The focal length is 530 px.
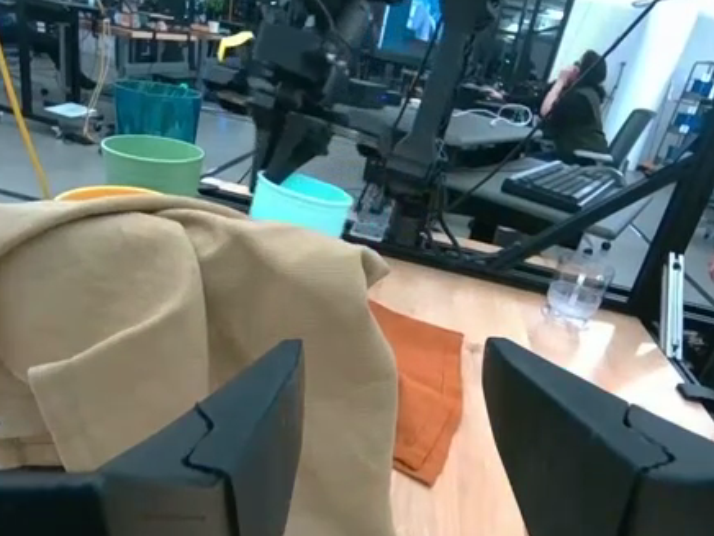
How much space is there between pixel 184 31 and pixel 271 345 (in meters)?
4.014

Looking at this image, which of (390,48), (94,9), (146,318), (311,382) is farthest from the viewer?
(94,9)

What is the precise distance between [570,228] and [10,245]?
725 mm

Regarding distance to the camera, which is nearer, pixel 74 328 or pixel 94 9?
pixel 74 328

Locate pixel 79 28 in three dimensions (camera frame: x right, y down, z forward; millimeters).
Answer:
(-1877, -1614, 3534)

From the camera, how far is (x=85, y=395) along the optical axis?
0.219 metres

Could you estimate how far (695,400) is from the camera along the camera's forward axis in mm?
590

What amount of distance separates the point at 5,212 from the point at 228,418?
227 millimetres

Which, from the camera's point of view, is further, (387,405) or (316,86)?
(316,86)

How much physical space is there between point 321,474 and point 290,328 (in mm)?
90

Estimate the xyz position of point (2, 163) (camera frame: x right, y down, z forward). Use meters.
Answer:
(-1.895, -0.559, 2.779)

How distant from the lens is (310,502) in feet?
0.987

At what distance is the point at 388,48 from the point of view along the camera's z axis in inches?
44.89

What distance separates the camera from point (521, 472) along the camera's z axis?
3.48 inches

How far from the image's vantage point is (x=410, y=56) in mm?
1176

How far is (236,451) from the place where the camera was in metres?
0.062

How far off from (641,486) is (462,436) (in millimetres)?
415

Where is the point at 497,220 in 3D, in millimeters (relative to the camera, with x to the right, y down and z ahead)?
(271, -92, 1036)

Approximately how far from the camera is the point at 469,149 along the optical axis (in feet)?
3.915

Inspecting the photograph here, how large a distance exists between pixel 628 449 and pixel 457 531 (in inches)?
13.25

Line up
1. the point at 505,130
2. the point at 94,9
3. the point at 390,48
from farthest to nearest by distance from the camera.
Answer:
the point at 94,9
the point at 505,130
the point at 390,48

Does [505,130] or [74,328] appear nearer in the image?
[74,328]

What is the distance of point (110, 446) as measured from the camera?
0.751 ft
